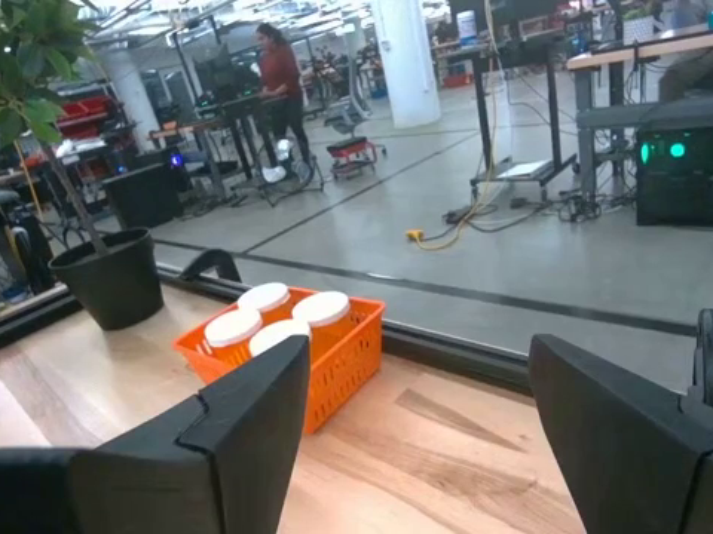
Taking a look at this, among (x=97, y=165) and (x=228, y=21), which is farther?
(x=97, y=165)

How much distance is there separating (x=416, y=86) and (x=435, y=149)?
2.720 feet

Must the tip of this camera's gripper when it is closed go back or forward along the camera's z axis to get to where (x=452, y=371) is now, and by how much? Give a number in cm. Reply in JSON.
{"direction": "forward", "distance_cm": 26.9}

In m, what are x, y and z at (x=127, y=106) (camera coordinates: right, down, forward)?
(-2.270, -1.598, 4.850)

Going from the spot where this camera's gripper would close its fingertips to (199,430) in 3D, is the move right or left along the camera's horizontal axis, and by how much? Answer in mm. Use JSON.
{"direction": "left", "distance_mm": 35}

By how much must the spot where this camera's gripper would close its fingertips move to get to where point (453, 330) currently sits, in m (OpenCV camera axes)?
(0.383, 0.237, 1.842)

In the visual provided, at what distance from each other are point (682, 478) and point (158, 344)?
0.557m

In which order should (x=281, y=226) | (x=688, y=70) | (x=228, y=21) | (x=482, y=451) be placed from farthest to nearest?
(x=228, y=21)
(x=281, y=226)
(x=688, y=70)
(x=482, y=451)

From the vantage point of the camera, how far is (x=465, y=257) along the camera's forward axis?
254.7 centimetres

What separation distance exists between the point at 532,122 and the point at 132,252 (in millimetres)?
3520

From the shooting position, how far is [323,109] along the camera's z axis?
5.242 metres

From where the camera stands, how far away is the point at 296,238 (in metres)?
3.485

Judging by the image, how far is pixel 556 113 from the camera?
301.3cm

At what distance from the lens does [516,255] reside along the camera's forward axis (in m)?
2.424

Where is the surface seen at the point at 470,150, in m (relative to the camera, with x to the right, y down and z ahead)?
(1.028, -1.051, 4.317)

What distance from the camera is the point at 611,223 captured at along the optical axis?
2.492 m

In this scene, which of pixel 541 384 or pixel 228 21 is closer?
pixel 541 384

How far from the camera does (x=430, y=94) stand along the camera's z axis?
5056mm

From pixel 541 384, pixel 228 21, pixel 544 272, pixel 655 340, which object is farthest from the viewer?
pixel 228 21

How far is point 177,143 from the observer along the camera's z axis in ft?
16.729

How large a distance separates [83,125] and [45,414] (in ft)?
17.055

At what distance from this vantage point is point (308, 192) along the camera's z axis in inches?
180.29

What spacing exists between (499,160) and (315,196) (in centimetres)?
168.3

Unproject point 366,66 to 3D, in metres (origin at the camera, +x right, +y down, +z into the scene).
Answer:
(0.110, -2.194, 5.259)

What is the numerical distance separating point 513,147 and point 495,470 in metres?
3.610

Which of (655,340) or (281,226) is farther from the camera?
(281,226)

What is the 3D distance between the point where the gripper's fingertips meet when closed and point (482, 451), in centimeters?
22.3
